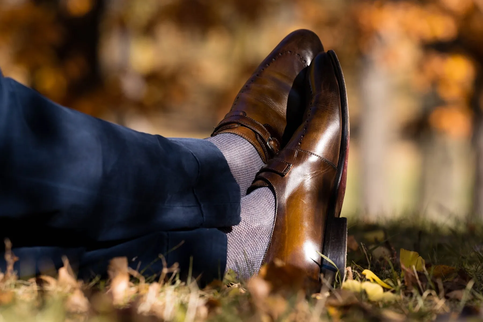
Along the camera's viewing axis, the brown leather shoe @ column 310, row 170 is 89 centimetres out.
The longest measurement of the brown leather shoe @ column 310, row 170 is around 27 centimetres.
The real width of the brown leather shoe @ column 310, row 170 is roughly 10 centimetres.
